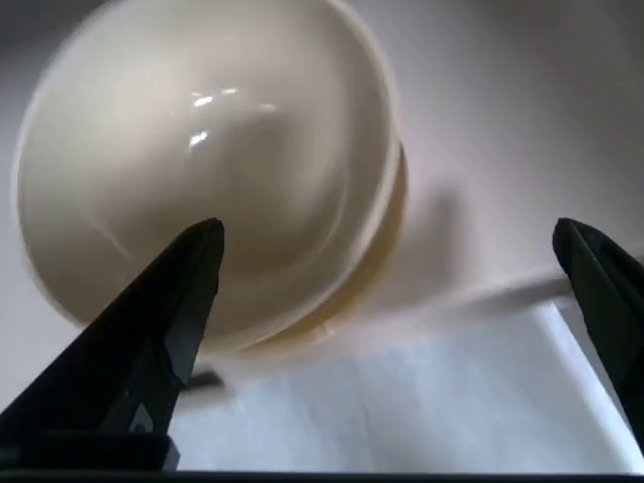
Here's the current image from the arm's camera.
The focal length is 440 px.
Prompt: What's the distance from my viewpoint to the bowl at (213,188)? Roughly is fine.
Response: The bowl at (213,188) sits about 8 in away.

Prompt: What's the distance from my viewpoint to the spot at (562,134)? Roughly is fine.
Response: The spot at (562,134) sits about 8 in away.

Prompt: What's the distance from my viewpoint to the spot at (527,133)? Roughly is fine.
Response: The spot at (527,133) sits about 8 in away.

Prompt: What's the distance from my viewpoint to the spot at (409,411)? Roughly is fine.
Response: The spot at (409,411) sits about 22 in away.

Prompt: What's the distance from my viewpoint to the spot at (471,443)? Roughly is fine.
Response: The spot at (471,443) sits about 21 in away.

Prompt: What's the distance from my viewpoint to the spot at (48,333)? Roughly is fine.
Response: The spot at (48,333) sits about 10 in away.

